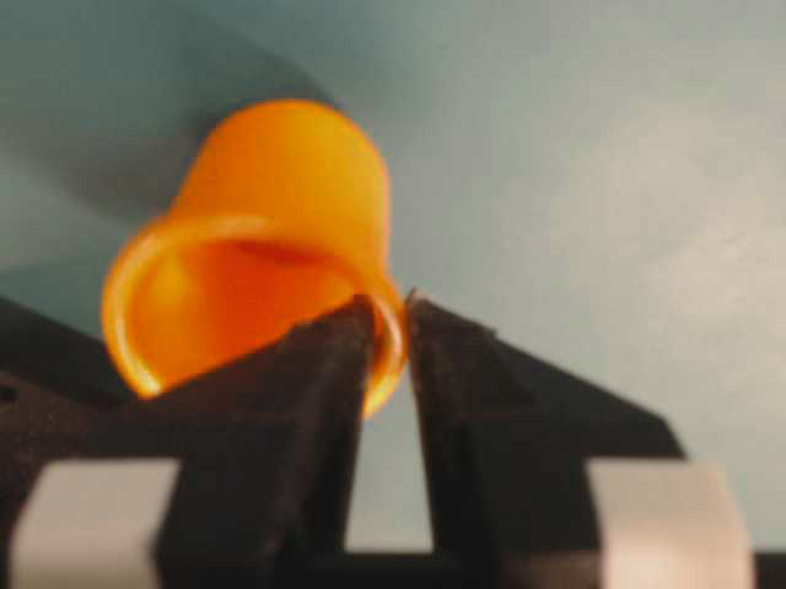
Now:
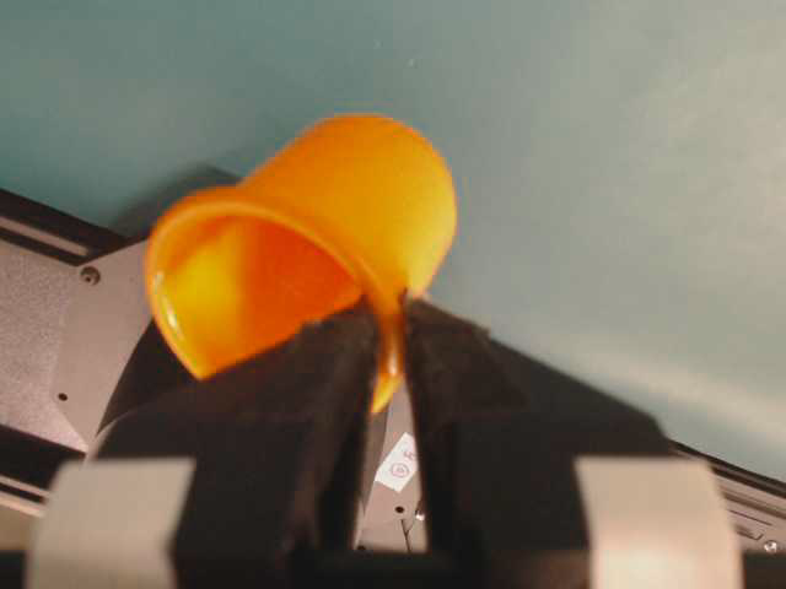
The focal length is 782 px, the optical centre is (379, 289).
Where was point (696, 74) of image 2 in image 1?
[755, 232]
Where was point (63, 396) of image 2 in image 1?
out of view
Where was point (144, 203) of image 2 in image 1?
out of view
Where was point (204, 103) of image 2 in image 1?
out of view
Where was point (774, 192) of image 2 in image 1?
out of view
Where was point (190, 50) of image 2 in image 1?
out of view
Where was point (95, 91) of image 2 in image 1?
out of view
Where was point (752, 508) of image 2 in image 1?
out of view
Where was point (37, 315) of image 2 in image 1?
out of view
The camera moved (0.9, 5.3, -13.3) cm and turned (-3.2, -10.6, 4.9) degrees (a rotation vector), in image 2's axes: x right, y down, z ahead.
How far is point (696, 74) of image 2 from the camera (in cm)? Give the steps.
Match in image 1: (755, 232)
Lens distortion: small
Without the rotation = (755, 232) rotated by (3.2, 10.6, -4.9) degrees = (947, 136)
Shift in x = 947 - 696 = 251 px
Pixels from centre = 947 - 379 = 568 px
Depth = (focal length · move right - pixels from centre · move ahead) / shift = (782 · 0.9 - 568 · (-13.3)) / 251 = (703.8 - (-7554.4)) / 251 = 8258.2 / 251 = 32.9 cm
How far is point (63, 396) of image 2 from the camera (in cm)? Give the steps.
Match in image 1: out of view, so can't triangulate
Depth by eye ≈ 41.7 cm
